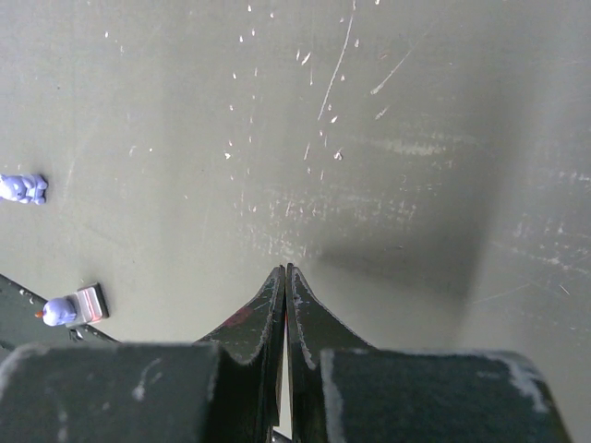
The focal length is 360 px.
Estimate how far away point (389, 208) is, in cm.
13.8
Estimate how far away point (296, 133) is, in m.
0.15
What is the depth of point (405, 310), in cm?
14.0
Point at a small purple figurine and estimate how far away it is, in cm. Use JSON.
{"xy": [28, 188], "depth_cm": 25.0}
